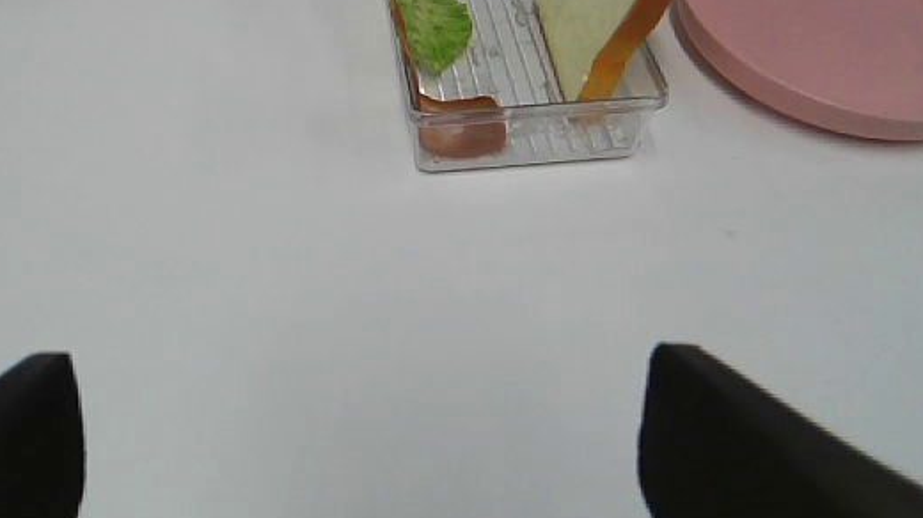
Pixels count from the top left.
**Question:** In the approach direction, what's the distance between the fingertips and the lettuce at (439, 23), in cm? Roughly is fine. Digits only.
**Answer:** 40

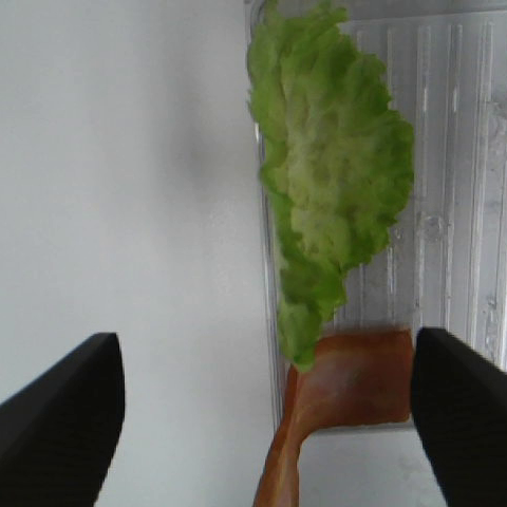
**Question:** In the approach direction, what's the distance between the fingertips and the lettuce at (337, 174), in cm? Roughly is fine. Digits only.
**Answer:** 8

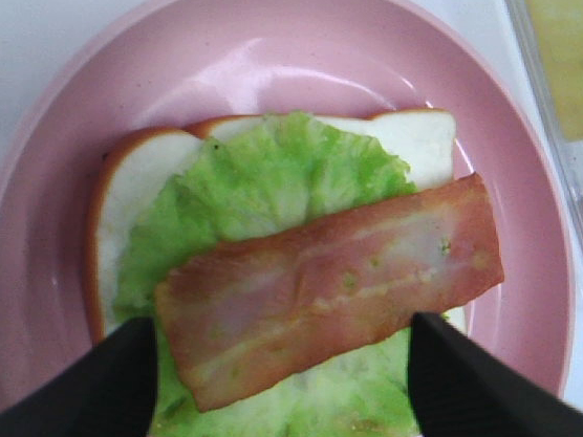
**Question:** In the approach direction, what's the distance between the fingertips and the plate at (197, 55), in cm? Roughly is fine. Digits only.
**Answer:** 7

